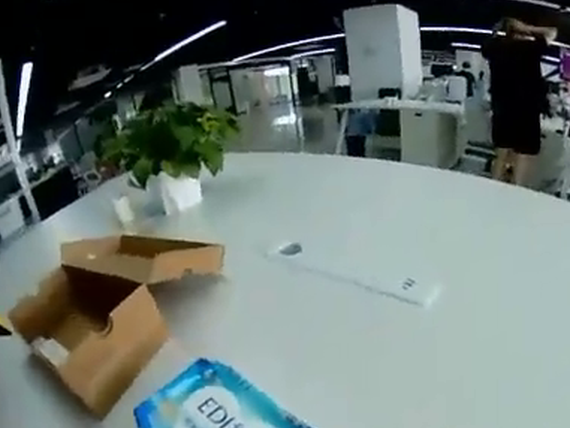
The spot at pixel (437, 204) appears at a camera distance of 64.2 cm.
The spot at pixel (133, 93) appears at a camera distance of 551.8 cm.
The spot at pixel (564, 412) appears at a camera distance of 17.0 cm.
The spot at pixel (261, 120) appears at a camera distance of 622.0 cm.
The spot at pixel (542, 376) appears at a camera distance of 21.9 cm.
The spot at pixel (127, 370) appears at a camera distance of 31.5 cm.
